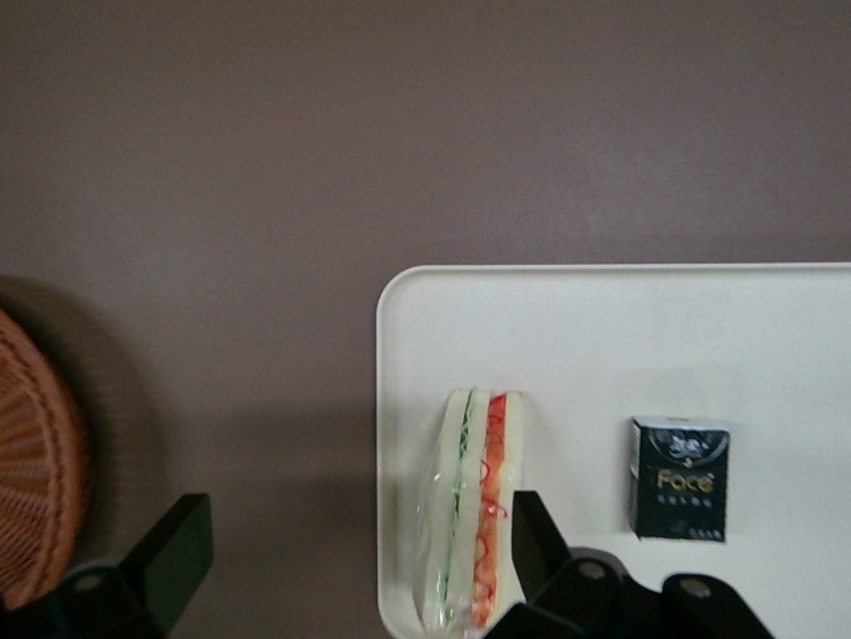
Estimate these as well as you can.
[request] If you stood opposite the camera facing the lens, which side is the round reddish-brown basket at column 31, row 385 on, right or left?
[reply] right
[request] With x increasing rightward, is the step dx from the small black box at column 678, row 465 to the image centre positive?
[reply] no
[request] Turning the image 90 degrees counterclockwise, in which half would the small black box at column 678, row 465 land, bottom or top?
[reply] top
